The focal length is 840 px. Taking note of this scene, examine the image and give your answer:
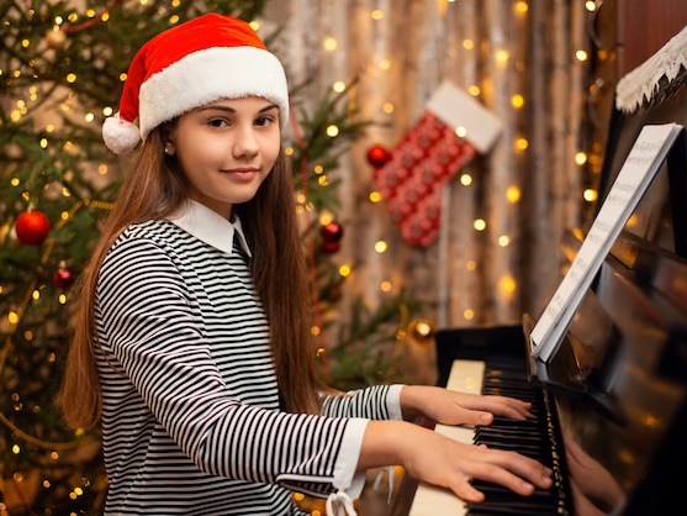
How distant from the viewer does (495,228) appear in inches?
129

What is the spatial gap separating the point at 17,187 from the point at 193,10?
792 mm

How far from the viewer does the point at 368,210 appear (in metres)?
3.38

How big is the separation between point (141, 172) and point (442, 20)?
2078 millimetres

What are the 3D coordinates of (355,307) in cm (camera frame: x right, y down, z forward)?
(4, 18, 297)

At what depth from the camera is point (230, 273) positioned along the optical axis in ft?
4.86

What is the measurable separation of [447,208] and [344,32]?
0.80 meters

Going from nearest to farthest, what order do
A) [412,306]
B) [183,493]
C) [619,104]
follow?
[183,493] → [619,104] → [412,306]

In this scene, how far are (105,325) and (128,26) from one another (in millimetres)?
1343

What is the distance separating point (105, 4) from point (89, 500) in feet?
4.86

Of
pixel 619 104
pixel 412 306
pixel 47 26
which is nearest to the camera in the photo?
pixel 619 104

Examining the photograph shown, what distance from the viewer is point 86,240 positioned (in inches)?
91.7

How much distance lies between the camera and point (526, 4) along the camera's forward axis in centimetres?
322

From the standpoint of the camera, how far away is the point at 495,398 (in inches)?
52.6

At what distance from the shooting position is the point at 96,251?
4.56ft

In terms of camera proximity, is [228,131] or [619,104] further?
[619,104]

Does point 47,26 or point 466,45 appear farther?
point 466,45

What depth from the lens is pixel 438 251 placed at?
3368 millimetres

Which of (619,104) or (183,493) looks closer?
(183,493)

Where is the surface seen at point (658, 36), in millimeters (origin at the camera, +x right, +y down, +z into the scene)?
(785, -553, 2096)

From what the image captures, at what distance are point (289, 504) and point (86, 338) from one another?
0.46 m

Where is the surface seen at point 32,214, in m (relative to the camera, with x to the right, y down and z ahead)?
(-0.78, -0.11, 2.10)

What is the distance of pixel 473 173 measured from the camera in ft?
10.9
